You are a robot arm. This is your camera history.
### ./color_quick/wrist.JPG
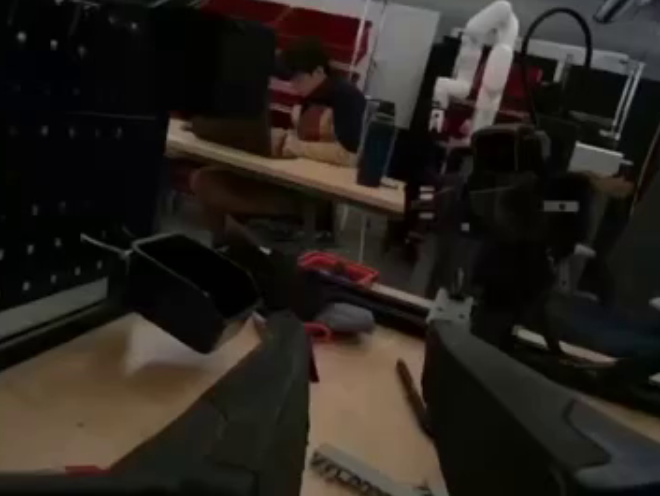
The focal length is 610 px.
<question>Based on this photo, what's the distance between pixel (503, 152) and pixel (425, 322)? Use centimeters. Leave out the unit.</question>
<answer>25.3</answer>
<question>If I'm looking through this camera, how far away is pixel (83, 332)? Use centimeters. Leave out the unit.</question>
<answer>54.2</answer>
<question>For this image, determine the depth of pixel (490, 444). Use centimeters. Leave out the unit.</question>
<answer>7.7</answer>
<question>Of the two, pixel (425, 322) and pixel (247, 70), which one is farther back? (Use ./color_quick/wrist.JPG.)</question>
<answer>pixel (425, 322)</answer>
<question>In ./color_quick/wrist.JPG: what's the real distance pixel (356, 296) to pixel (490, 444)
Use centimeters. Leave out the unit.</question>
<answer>71.9</answer>
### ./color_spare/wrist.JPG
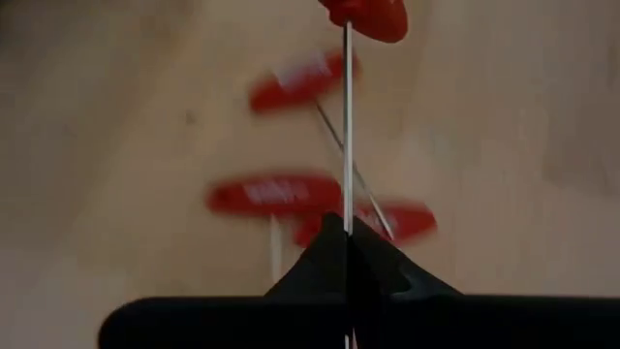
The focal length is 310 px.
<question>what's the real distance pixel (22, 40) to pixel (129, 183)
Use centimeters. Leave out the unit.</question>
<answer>16.5</answer>
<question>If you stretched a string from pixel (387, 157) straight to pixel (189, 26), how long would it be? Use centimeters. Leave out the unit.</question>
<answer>18.6</answer>
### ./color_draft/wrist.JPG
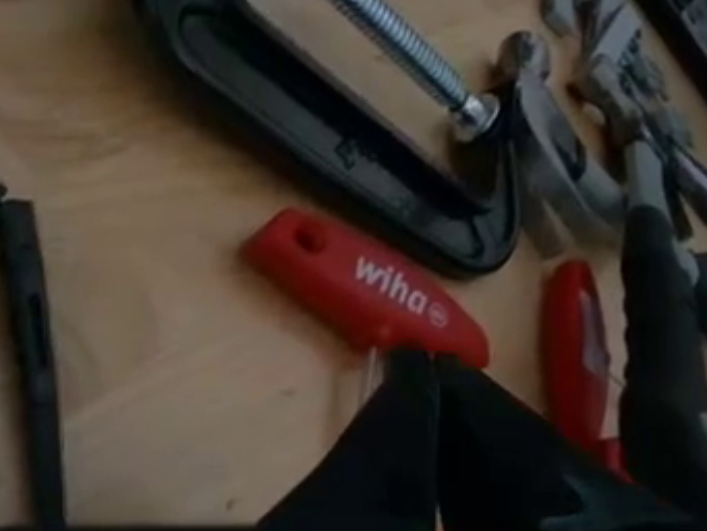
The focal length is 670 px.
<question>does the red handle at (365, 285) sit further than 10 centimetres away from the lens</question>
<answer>yep</answer>
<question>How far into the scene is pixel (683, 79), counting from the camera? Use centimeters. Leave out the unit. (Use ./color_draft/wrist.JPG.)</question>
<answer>56.5</answer>
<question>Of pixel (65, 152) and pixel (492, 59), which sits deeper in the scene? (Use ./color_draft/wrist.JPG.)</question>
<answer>pixel (492, 59)</answer>
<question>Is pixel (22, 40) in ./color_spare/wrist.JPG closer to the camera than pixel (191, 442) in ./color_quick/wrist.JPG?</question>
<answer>nope</answer>
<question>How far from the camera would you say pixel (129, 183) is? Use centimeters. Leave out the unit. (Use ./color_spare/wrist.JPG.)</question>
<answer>20.2</answer>
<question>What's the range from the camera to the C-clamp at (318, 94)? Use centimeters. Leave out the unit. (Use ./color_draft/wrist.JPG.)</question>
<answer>19.0</answer>
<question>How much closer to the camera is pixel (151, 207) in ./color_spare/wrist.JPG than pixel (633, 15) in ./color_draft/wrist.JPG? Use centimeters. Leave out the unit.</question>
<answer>24.6</answer>
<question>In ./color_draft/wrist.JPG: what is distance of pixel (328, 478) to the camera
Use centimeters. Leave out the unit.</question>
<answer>6.5</answer>
